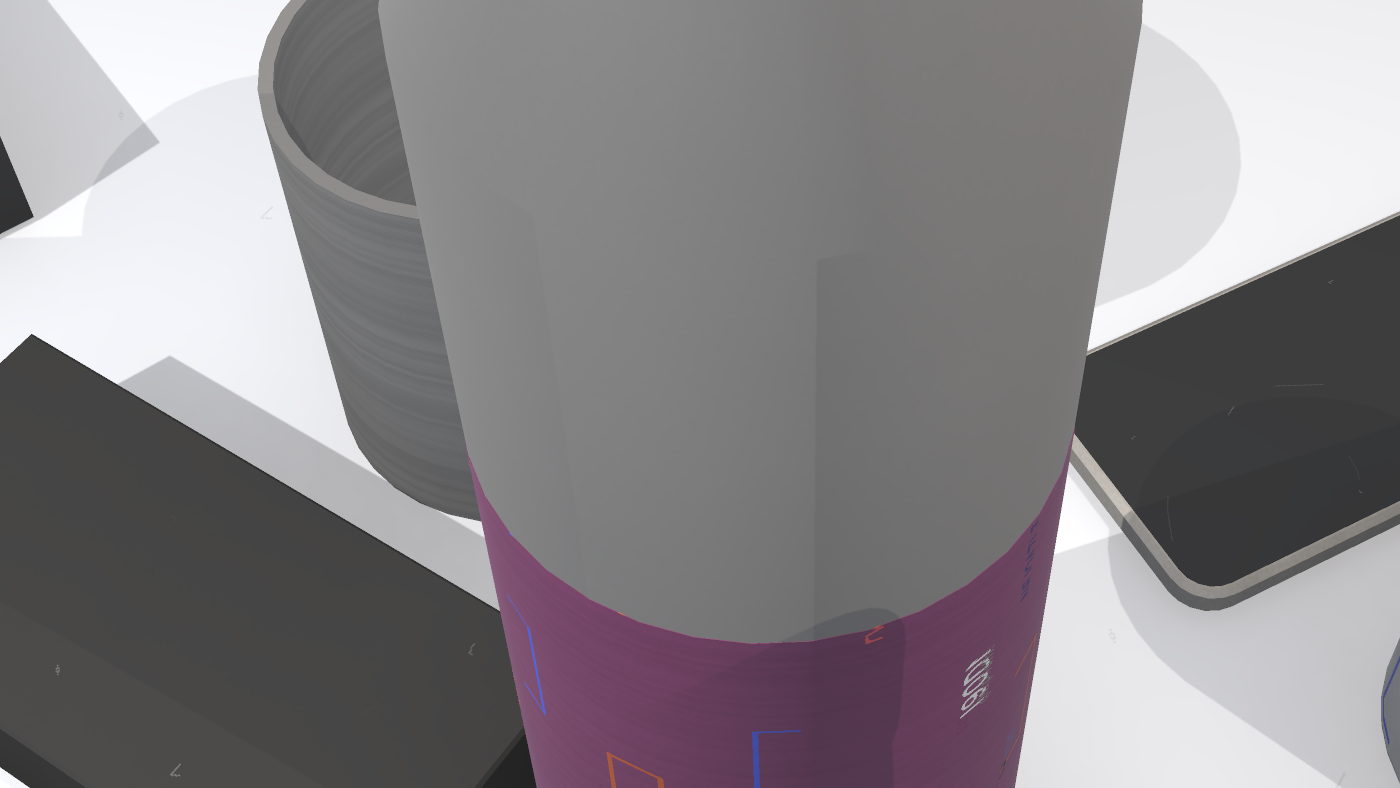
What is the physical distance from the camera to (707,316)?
0.783ft

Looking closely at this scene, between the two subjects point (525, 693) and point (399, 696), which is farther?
point (399, 696)

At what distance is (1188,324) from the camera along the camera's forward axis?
1.666ft

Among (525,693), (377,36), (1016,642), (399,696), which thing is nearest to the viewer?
(1016,642)

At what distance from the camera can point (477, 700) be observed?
43.1cm

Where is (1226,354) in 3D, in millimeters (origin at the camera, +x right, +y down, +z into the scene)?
(119, -9, 502)

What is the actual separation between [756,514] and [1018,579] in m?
0.058

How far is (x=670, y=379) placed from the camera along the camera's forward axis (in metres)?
0.249

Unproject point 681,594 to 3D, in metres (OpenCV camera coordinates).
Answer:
(-0.002, 0.026, 0.286)

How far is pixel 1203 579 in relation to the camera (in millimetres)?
467

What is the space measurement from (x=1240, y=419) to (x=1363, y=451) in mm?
27

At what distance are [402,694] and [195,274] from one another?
15.2 cm

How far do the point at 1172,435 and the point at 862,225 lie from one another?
27.5cm

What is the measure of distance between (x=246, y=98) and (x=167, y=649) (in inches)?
7.25

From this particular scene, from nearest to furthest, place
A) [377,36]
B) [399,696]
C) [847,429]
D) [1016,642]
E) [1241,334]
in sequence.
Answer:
[847,429]
[1016,642]
[399,696]
[377,36]
[1241,334]

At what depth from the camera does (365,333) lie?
0.451 meters

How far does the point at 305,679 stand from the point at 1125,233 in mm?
226

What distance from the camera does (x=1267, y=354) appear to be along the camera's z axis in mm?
502

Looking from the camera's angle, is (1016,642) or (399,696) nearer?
(1016,642)

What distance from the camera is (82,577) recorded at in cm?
45.2

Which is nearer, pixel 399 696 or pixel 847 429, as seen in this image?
pixel 847 429

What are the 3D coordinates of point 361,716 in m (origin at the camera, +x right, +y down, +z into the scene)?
(-0.065, 0.062, 0.430)

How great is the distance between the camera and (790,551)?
0.275 m
